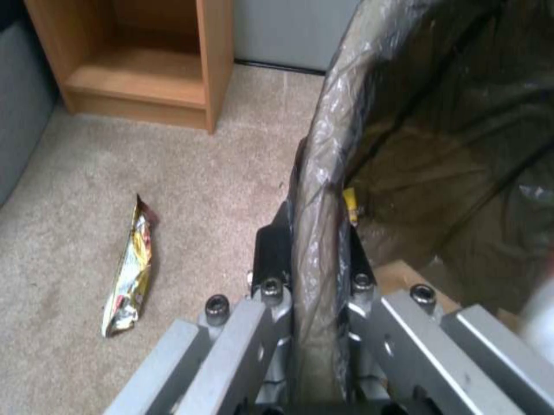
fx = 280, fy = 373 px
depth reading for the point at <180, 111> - 78.4 cm
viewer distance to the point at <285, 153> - 76.1 cm
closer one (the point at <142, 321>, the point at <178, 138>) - the point at <142, 321>
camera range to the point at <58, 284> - 50.9 cm
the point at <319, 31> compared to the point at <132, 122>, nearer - the point at <132, 122>
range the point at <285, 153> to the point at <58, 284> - 53.1 cm
